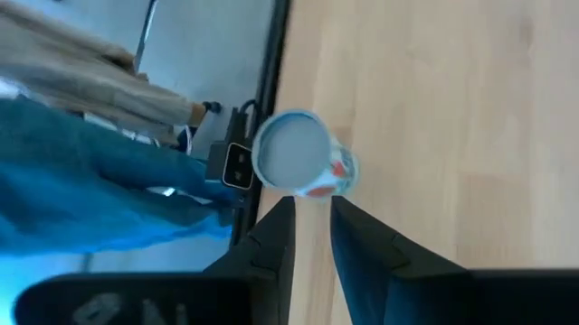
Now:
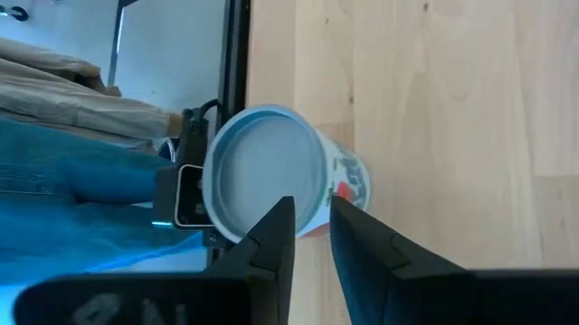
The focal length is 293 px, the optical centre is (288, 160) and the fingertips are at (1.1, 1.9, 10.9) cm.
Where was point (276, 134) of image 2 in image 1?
[303, 128]
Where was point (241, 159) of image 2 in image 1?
[276, 146]
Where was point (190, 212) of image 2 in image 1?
[232, 176]
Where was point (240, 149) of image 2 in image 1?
[276, 138]
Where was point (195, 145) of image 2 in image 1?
[239, 131]
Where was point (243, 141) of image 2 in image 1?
[279, 133]
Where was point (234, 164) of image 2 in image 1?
[271, 149]
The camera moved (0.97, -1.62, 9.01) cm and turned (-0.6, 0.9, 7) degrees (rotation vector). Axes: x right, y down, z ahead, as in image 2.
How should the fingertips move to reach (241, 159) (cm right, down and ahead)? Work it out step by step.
Match in image 1: (276, 146)
Lens distortion: small
With the camera's turn undone = (276, 146) rotated by (0.6, -0.9, -7) degrees = (270, 145)
Shift in x = 270 - 241 = 29 px
Pixels from centre = 270 - 288 = -18 px
Depth = (focal length * move right - pixels from centre * move ahead) / shift = (293 * 0.97 - (-18) * 9.01) / 29 = (284.21 - (-162.18)) / 29 = 446.39 / 29 = 15.4 cm
Right of the camera = (x - centre x) * depth / focal length = (241 - 288) * 15.4 / 293 = -2.5 cm
Down from the camera = (y - centre y) * depth / focal length = (159 - 160) * 15.4 / 293 = -0.1 cm
Offset = (right, down, depth) - fingertips = (-2.5, -0.1, 15.4) - (1.1, 1.9, 10.9) = (-3.6, -2.0, 4.5) cm
Would the fingertips close on that exact spot? no
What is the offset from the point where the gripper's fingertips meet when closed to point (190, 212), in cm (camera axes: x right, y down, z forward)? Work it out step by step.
Match in image 1: (232, 176)
Lens distortion: small
With the camera's turn undone = (232, 176) rotated by (0.6, -0.9, -7) degrees = (229, 180)
Shift in x = 229 - 190 = 39 px
Pixels from centre = 229 - 288 = -59 px
Depth = (focal length * move right - pixels from centre * move ahead) / shift = (293 * 0.97 - (-59) * 9.01) / 39 = (284.21 - (-531.59)) / 39 = 815.8 / 39 = 20.9 cm
Right of the camera = (x - centre x) * depth / focal length = (190 - 288) * 20.9 / 293 = -7.0 cm
Down from the camera = (y - centre y) * depth / focal length = (212 - 160) * 20.9 / 293 = 3.7 cm
Offset = (right, down, depth) - fingertips = (-7.0, 3.7, 20.9) - (1.1, 1.9, 10.9) = (-8.1, 1.8, 10.0) cm
Would the fingertips close on that exact spot? no
